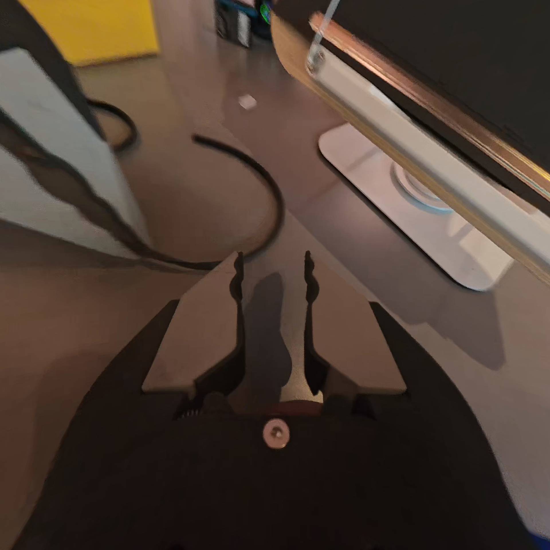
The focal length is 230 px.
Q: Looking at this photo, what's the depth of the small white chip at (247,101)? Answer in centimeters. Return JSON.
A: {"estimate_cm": 26.5}
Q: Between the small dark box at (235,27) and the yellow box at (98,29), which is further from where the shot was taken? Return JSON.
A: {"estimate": "small dark box"}
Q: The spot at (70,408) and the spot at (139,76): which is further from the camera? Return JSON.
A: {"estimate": "spot at (139,76)"}
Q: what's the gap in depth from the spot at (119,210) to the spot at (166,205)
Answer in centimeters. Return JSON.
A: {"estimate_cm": 5.8}
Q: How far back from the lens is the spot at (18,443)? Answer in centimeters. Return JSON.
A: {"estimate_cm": 12.0}
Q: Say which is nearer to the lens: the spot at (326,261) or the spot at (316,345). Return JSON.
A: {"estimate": "spot at (316,345)"}
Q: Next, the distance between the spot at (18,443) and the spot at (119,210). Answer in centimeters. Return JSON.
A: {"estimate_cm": 13.3}
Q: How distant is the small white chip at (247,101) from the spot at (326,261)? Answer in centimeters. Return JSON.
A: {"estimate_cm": 21.3}
